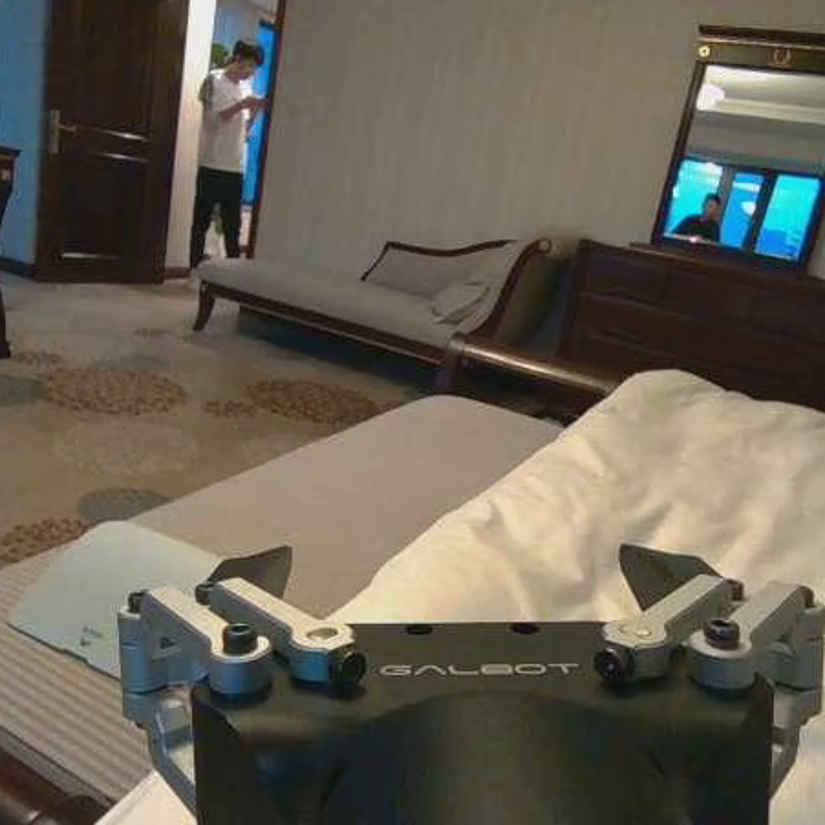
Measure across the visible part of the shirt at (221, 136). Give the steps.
Actual size ≈ 54.0 cm
Endpoints: (218, 169), (227, 78)
Size in pixels = √((227 - 218)² + (169 - 78)²) = 91 px
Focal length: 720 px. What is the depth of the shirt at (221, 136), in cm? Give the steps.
Distance = focal length · actual size / size in pixels = 720 · 54.0 / 91 = 427.3 cm
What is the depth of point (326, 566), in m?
0.934
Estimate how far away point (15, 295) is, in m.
3.826
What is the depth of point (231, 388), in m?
3.023
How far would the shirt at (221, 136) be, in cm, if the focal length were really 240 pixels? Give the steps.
Distance = focal length · actual size / size in pixels = 240 · 54.0 / 91 = 142.4 cm
